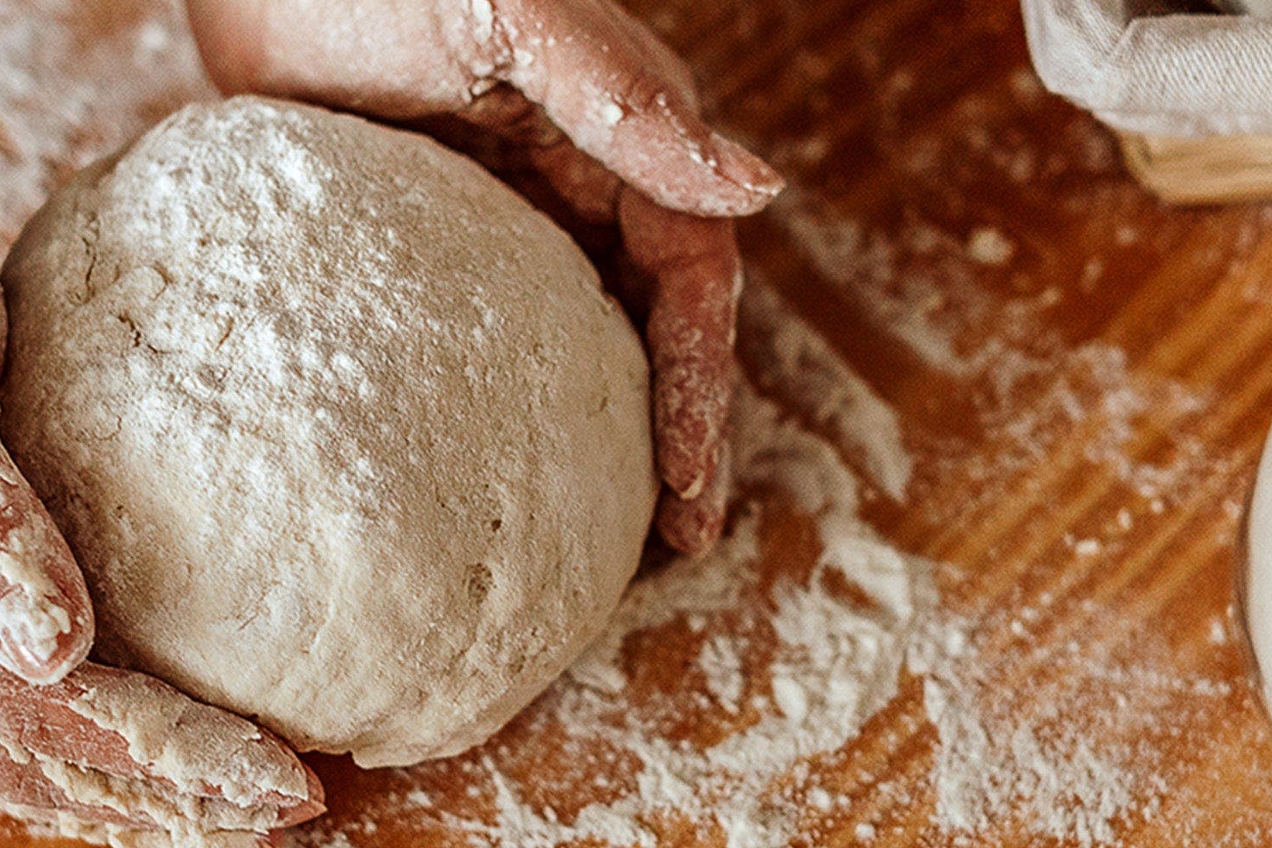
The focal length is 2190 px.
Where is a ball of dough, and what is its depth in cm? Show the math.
Pixel: (331, 424)
Edges: (83, 177), (562, 666)
Size in pixels = √((562 − 83)² + (666 − 177)²) = 685 px
Physical size ≈ 17.0 cm
Depth = focal length × physical size / size in pixels = 2190 × 17.0 / 685 = 54.4 cm
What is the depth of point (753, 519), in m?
0.636
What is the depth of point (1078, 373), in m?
0.653
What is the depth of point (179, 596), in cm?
53.2
